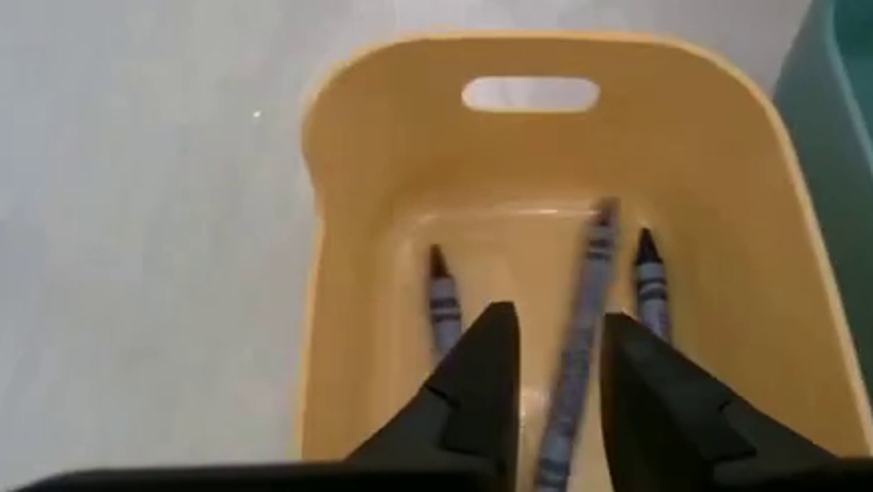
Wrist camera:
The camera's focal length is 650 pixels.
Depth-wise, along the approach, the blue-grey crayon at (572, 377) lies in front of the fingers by 50 mm.
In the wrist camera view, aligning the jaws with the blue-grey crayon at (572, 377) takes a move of 9 mm to the right and 40 mm down.
